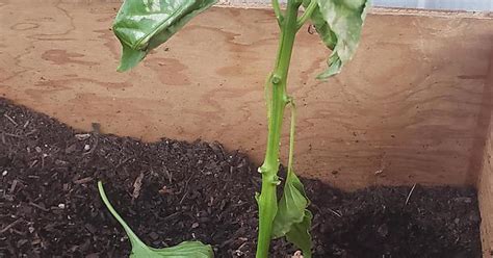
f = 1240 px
Can you see whether the wood chip at pixel 137,186 or the green plant stem at pixel 291,136 is farther from the camera?
1) the wood chip 2) the green plant stem
1

Which item takes up more length in the real world, the green plant stem at pixel 291,136 or the wood chip at pixel 137,186?
1) the green plant stem 2) the wood chip
1

Any idea how wide the green plant stem at pixel 291,136 is?
0.1 inches.

